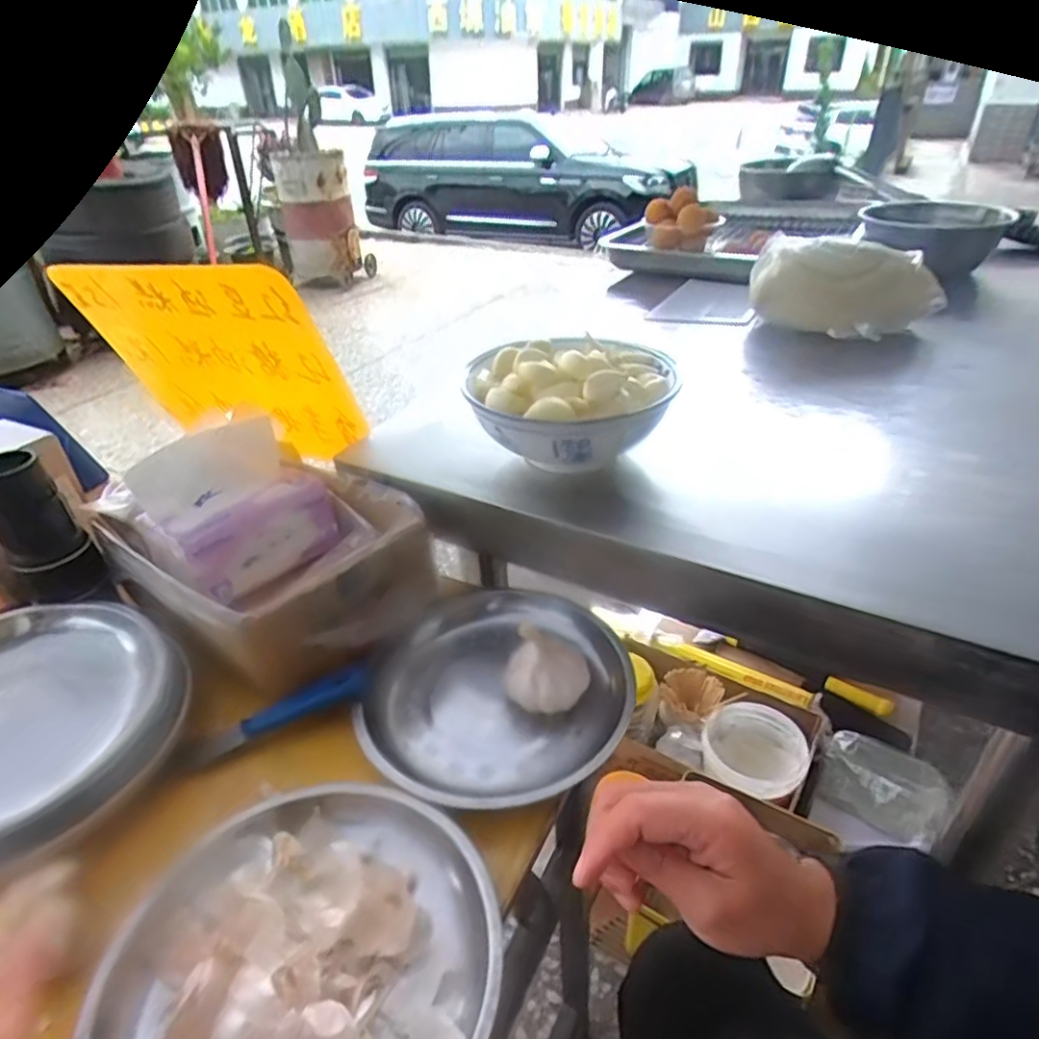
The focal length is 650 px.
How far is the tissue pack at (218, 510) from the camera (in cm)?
49.0
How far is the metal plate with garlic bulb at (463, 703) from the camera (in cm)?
43.6
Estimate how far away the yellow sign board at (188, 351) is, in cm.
58.9
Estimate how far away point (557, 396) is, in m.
0.443
